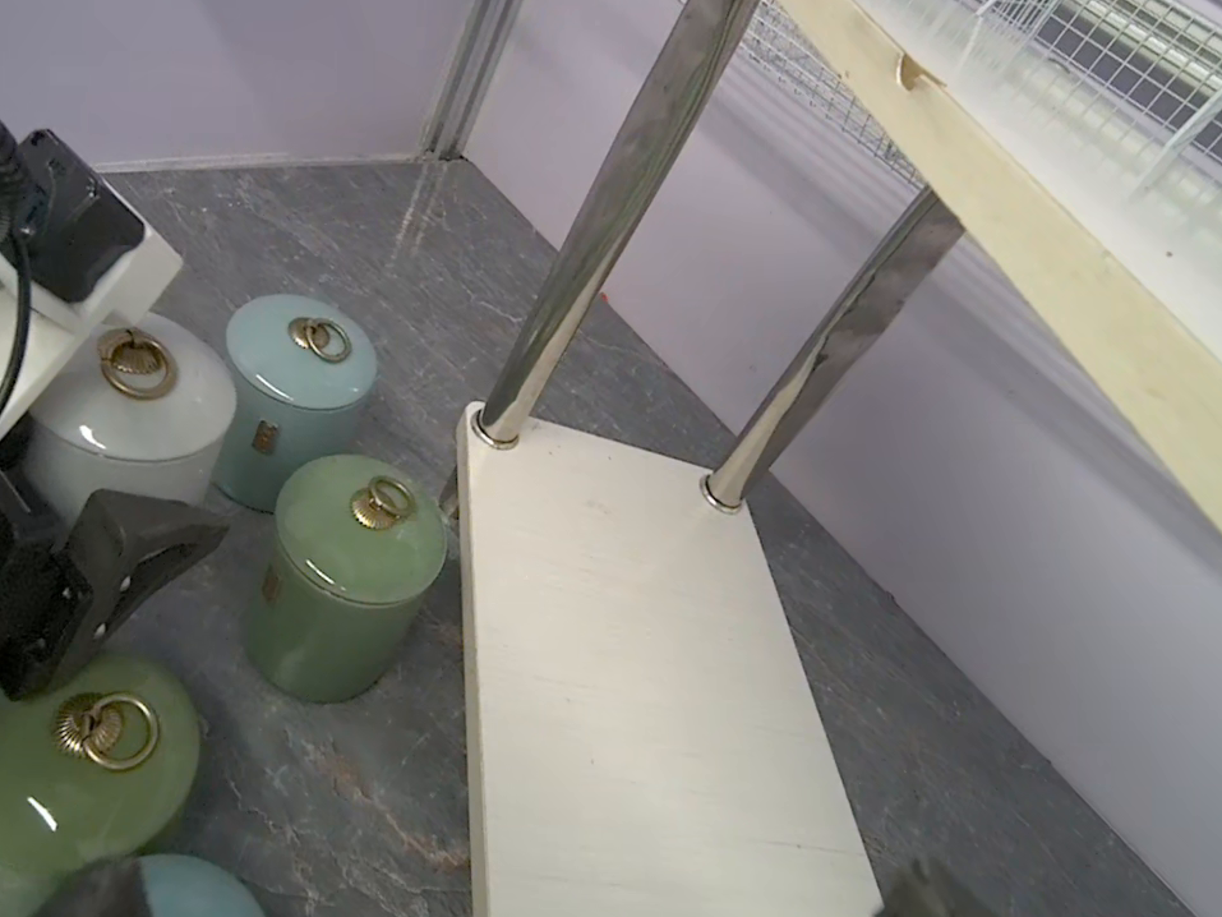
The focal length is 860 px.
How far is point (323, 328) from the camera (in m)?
0.46
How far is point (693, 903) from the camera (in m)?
0.36
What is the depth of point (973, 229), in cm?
18.4
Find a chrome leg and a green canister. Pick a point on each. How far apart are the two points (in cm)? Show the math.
Chrome leg: at (920, 239), depth ≈ 44.1 cm
Green canister: at (358, 558), depth ≈ 37.4 cm
Difference in the image plane ≈ 31.1 cm
Depth difference = 44.1 - 37.4 = 6.7 cm
Straight-line distance = √(difference in the image plane² + depth difference²) = √(31.1² + 6.7²) = 31.8 cm
